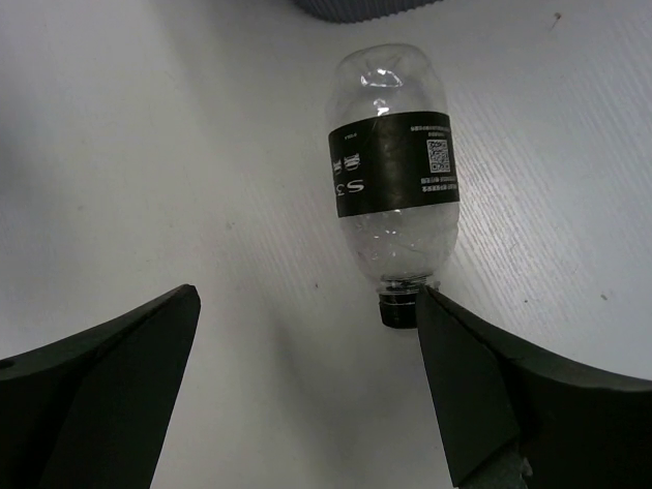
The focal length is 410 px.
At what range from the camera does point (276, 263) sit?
258 millimetres

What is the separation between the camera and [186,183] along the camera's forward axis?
10.79 inches

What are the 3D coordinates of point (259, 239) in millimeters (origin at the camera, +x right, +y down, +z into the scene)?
(-43, -3, 261)

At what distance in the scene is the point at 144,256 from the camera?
0.929 ft

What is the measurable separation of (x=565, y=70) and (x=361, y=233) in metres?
0.143

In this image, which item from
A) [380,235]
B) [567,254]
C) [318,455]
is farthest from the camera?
[318,455]

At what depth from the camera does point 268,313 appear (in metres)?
0.259

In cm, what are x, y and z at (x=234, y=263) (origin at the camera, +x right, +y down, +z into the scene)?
(-6.0, 1.2, 26.5)

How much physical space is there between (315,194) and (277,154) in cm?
3.6

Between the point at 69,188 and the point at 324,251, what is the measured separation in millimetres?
202

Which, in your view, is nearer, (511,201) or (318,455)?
(511,201)

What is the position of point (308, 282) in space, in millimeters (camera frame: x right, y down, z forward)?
(-11, 24, 252)

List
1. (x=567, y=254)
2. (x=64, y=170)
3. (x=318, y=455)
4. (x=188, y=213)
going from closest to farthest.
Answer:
(x=567, y=254), (x=318, y=455), (x=188, y=213), (x=64, y=170)

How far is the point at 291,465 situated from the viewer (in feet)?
0.841

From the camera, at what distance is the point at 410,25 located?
23.6 centimetres

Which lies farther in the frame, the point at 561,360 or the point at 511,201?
the point at 511,201

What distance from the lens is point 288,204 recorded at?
256mm

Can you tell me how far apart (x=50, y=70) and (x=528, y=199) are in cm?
34.6

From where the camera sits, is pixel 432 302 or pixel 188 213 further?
pixel 188 213

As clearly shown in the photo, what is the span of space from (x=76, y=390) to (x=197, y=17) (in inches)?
10.57

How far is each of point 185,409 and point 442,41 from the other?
28.5cm

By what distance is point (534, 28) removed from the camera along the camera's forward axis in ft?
0.719

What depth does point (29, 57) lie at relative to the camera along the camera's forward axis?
0.308 meters
